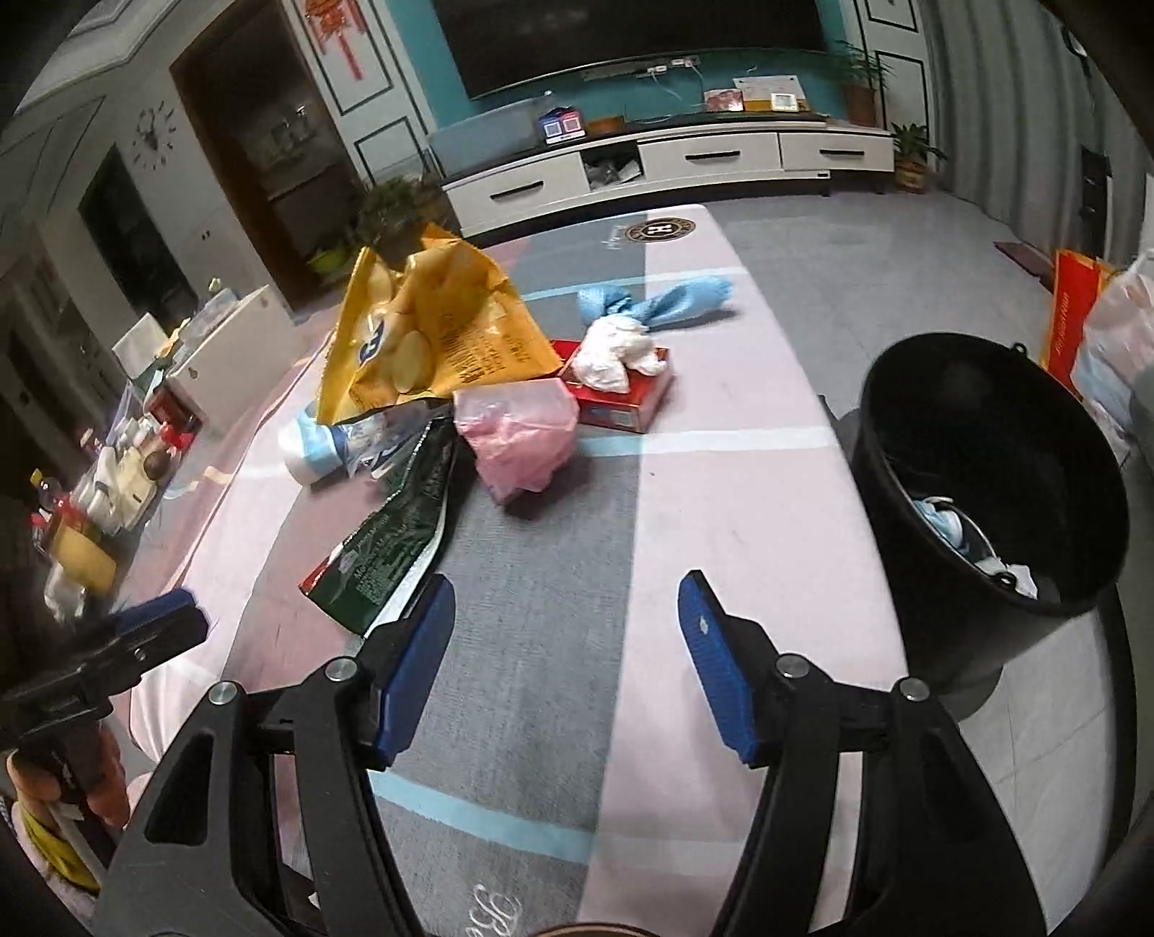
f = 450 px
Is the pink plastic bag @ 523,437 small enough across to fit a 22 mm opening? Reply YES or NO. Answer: NO
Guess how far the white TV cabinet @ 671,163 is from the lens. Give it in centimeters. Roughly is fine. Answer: 147 cm
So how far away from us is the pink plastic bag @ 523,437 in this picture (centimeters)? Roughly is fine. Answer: 20 cm
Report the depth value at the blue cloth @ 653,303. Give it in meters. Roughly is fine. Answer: 0.31 m
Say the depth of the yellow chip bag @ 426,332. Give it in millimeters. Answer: 235 mm
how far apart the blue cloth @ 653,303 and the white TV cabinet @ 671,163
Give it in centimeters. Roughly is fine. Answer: 166 cm
